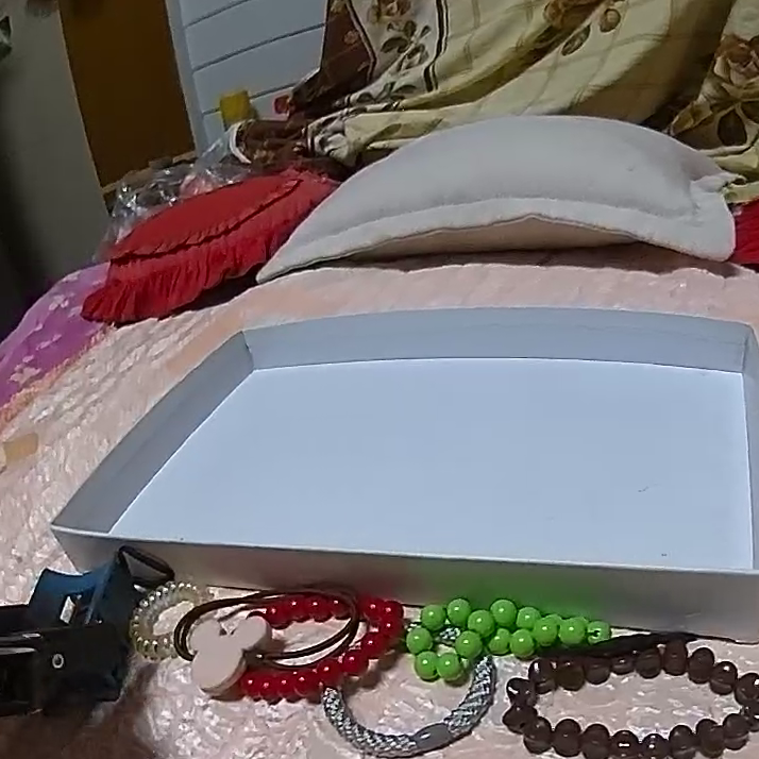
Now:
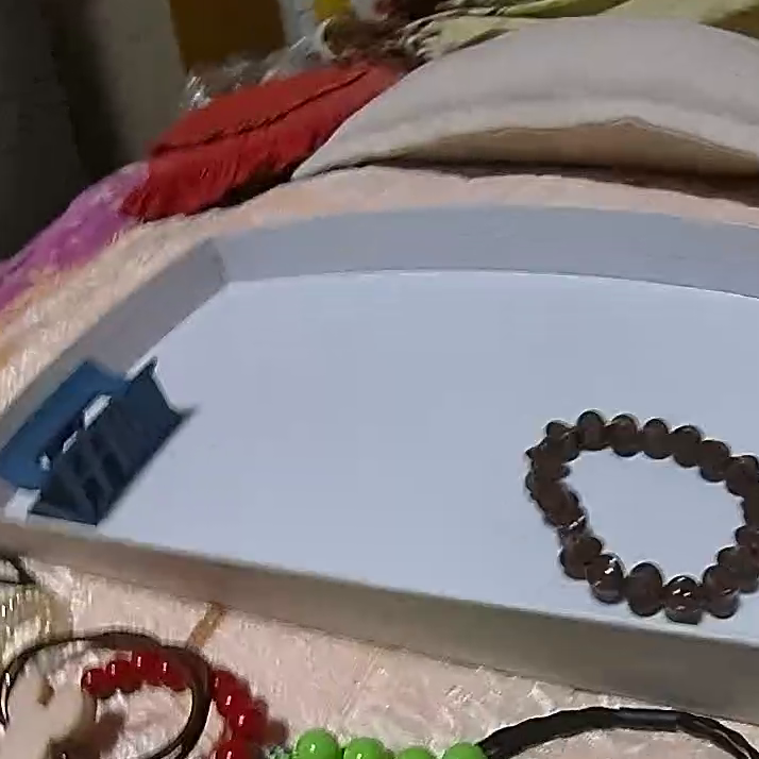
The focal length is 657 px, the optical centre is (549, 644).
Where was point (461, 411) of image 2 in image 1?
[466, 440]
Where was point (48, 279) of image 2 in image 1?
[36, 379]
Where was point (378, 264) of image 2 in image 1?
[367, 347]
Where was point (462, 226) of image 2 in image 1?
[430, 315]
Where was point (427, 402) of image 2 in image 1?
[441, 437]
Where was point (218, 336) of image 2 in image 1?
[255, 409]
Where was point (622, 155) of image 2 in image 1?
[527, 241]
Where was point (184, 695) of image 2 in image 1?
[329, 618]
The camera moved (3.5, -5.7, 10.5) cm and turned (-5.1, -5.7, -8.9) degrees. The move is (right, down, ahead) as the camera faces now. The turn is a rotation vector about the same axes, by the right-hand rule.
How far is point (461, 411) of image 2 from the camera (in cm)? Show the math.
Match in image 1: (466, 440)
Lens distortion: too large to triangulate
Estimated depth: about 20.0 cm
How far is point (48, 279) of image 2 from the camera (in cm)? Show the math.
Match in image 1: (36, 379)
Lens distortion: too large to triangulate
Estimated depth: about 42.1 cm
